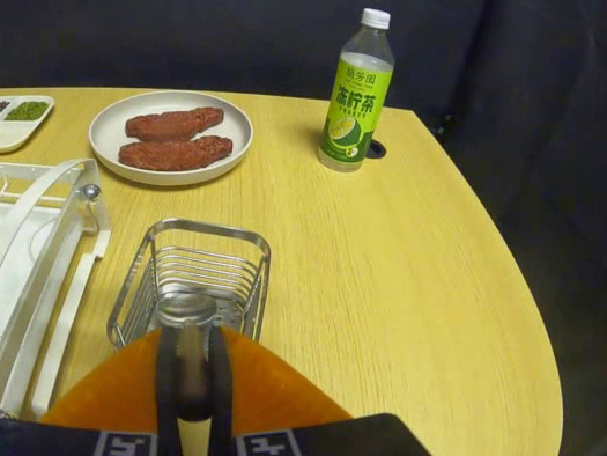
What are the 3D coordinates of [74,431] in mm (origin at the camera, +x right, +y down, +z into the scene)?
(-46, 56, 63)

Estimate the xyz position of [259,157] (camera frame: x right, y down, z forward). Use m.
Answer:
(-0.051, -0.095, 0.442)

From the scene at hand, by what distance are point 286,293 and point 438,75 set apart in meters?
0.687

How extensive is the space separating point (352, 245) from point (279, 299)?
10.0 centimetres

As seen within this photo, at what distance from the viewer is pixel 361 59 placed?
0.362 m

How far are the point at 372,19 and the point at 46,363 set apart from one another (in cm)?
44.9

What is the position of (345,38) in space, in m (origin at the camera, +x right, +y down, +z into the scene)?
(0.098, -0.386, 0.616)

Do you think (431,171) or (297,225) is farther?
(431,171)

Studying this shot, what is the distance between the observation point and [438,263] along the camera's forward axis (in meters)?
0.369

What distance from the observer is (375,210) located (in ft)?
1.351

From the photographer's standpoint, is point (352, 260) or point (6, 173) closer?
point (6, 173)

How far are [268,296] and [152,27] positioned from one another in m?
0.540

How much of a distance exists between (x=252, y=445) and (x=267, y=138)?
0.453 m

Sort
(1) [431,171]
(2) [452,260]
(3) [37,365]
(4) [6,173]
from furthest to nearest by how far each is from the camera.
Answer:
(1) [431,171], (2) [452,260], (4) [6,173], (3) [37,365]

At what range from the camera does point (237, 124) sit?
46.4cm

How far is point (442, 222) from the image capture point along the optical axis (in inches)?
16.48

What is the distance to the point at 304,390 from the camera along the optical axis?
104 mm

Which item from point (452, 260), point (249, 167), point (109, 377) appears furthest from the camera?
point (249, 167)

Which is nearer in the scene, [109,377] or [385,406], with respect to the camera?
[109,377]

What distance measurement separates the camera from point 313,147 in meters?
0.485

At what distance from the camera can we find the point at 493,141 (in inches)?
30.41

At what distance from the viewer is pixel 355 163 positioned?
17.66 inches

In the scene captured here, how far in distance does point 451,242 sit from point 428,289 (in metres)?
0.084
